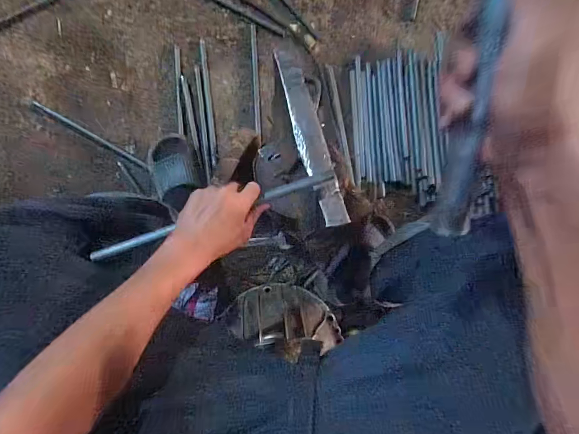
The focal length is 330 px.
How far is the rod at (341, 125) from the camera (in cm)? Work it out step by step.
Edges: (328, 64), (351, 184)
Real size ≈ 32.9 cm
Size in the image = √((351 - 328)² + (184 - 64)²) = 122 px
Depth = focal length × real size / size in the image = 330 × 32.9 / 122 = 89.0 cm
